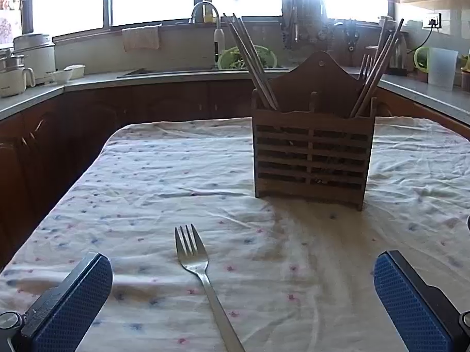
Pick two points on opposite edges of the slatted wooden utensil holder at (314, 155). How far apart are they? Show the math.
Physical size ≈ 19.4 cm
Opposite edges: (303, 197), (321, 52)
Size in the image = √((321 - 303)² + (197 - 52)²) = 146 px
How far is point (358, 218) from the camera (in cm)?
36.3
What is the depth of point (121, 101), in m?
1.407
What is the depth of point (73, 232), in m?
0.338
